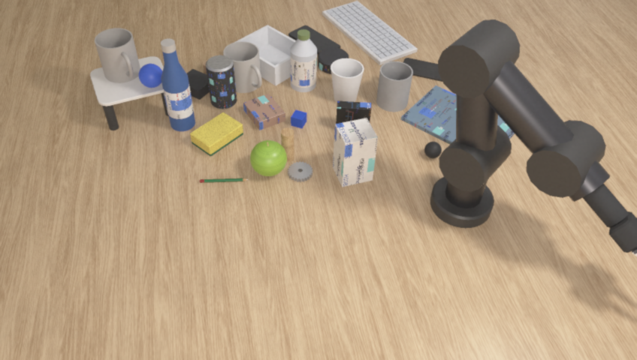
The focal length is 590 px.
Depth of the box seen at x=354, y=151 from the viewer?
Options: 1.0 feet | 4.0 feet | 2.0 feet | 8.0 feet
4.0 feet
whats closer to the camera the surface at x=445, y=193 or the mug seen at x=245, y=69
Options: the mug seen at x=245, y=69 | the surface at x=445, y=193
the surface at x=445, y=193
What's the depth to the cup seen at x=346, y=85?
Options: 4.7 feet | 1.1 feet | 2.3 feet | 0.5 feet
4.7 feet
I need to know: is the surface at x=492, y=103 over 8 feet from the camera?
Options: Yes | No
No
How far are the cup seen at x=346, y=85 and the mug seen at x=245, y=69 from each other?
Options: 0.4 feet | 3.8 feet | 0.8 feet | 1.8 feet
0.8 feet
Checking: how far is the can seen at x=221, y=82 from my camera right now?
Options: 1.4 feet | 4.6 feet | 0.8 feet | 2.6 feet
4.6 feet
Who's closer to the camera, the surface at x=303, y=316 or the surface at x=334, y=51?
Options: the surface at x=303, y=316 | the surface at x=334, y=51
the surface at x=303, y=316
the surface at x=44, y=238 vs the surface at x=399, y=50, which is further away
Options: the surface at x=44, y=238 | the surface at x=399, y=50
the surface at x=399, y=50
